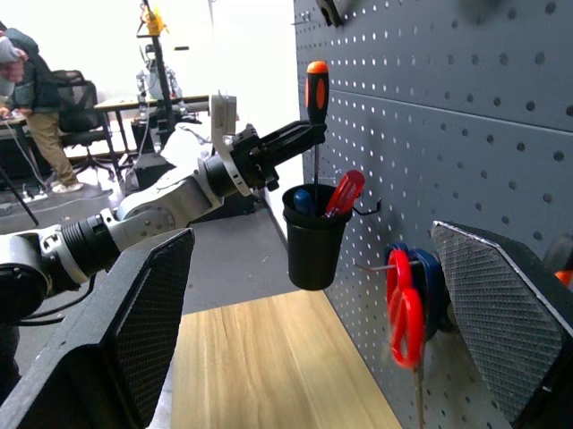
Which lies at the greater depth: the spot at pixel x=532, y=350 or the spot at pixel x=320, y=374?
The spot at pixel x=320, y=374, it's more distant.
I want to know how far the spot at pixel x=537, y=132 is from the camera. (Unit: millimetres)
The camera is 194 mm from the spot at pixel x=537, y=132.
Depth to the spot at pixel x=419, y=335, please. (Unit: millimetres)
258 mm.
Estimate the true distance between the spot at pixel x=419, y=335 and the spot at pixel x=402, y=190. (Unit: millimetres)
roughly 139 mm
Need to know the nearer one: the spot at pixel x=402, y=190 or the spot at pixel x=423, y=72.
The nearer one is the spot at pixel x=423, y=72.
